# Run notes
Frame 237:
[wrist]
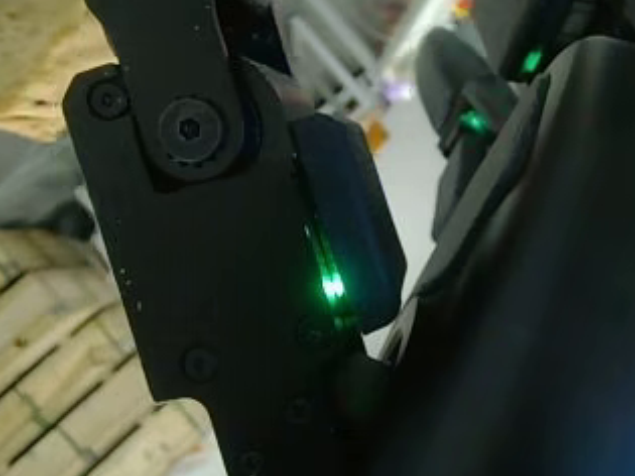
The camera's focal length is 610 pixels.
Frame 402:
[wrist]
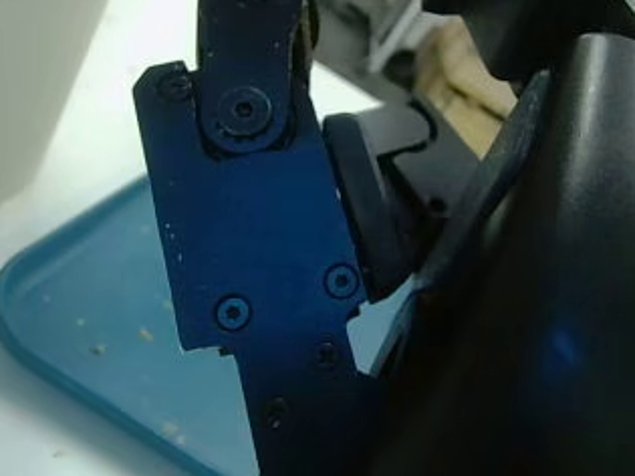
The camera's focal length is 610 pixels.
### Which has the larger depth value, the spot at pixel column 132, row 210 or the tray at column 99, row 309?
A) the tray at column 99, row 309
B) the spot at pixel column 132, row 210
B

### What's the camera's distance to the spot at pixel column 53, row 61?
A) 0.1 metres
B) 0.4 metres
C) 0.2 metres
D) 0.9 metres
C

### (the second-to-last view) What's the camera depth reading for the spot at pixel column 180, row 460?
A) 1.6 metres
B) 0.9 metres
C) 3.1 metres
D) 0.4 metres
C

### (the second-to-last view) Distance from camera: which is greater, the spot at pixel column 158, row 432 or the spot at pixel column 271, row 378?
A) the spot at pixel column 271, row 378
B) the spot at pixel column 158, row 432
B

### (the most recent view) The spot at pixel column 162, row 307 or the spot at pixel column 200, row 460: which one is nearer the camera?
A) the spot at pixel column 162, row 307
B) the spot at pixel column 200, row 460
B

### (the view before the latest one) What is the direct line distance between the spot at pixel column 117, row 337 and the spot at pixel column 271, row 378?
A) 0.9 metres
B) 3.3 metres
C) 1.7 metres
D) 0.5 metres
B

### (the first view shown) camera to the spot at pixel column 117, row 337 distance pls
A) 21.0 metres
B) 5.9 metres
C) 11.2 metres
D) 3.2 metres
D

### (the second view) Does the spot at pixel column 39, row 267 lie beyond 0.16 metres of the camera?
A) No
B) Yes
B

